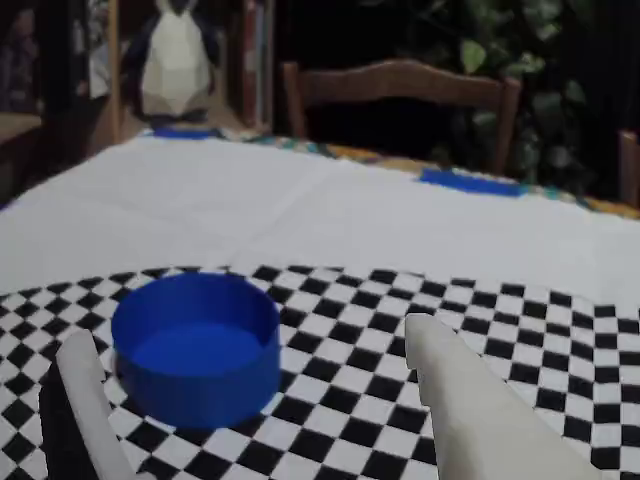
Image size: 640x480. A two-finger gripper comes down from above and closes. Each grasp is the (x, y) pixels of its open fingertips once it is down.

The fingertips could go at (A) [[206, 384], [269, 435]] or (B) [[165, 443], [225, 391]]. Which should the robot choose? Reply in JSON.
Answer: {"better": "A", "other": "slips"}

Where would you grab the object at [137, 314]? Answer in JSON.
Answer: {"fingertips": [[103, 333], [163, 357]]}

